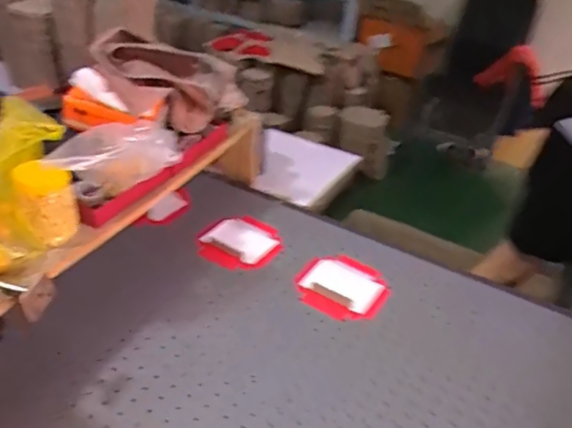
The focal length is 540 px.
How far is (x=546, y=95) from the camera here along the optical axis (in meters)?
1.541

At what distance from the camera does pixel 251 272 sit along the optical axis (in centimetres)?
104.3

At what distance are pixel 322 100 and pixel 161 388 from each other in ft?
7.312

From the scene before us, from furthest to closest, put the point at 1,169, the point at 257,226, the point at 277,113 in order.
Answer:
the point at 277,113
the point at 257,226
the point at 1,169

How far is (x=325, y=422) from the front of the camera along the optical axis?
759 mm

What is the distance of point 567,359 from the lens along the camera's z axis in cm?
89.9

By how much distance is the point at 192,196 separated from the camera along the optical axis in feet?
4.065

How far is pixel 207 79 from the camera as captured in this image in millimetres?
1038

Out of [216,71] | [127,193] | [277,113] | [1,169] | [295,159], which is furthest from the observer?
[277,113]

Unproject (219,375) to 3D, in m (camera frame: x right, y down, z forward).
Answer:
(-0.103, 0.249, 0.827)

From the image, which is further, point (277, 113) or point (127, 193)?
point (277, 113)

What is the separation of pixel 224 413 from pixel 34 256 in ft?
1.146

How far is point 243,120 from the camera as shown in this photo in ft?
3.892

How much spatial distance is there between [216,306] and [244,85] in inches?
64.12

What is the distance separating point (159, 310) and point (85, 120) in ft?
1.236

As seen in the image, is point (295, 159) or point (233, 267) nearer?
point (233, 267)

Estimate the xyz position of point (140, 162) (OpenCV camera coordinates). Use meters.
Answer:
(-0.229, -0.081, 0.850)

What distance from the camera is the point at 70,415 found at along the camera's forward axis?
2.496 feet

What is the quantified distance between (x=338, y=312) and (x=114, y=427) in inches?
16.24

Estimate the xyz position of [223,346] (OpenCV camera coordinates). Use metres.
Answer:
(-0.103, 0.219, 0.887)

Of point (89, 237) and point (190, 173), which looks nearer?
point (89, 237)

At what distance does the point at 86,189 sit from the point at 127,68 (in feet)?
1.017

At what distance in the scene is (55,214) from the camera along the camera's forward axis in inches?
31.46
